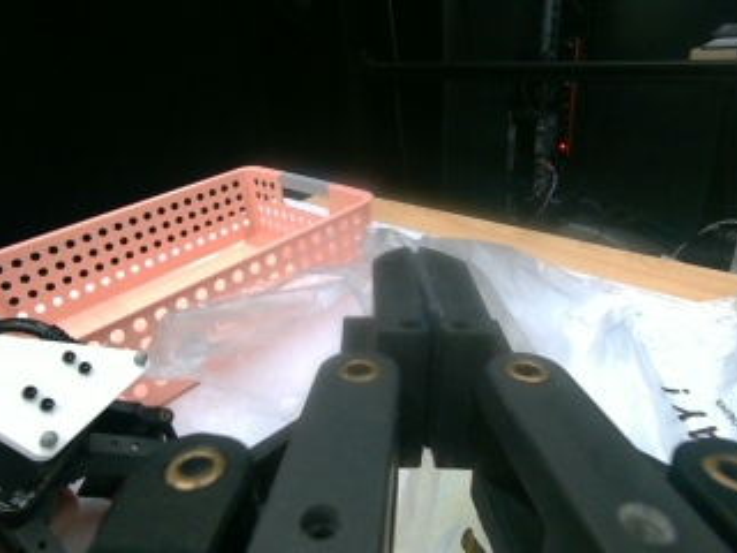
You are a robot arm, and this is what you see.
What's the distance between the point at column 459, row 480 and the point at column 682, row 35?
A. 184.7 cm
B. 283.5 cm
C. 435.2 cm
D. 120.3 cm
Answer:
A
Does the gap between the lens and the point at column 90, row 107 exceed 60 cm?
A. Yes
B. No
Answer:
A
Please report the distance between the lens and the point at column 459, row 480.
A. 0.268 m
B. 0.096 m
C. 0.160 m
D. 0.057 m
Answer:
A
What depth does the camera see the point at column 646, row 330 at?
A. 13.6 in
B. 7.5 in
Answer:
A
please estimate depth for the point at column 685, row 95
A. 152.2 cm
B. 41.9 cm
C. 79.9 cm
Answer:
A
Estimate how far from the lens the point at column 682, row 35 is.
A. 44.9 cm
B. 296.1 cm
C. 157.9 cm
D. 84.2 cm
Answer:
C
